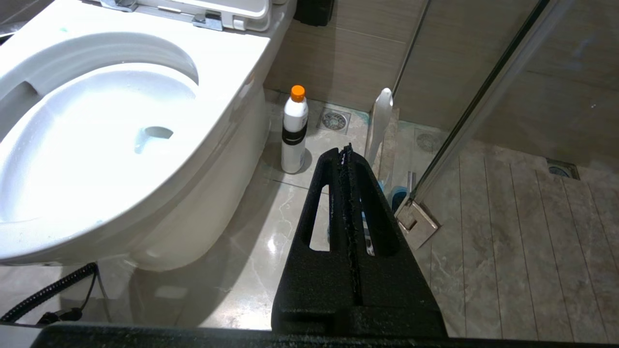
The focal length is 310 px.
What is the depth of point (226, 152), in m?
0.61
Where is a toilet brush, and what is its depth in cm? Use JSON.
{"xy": [379, 121], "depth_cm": 49.4}
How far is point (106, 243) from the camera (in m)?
0.40
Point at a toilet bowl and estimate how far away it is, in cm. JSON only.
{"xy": [92, 140], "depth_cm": 57.8}
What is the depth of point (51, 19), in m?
0.56
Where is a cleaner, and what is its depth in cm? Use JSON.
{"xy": [294, 130], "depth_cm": 76.8}
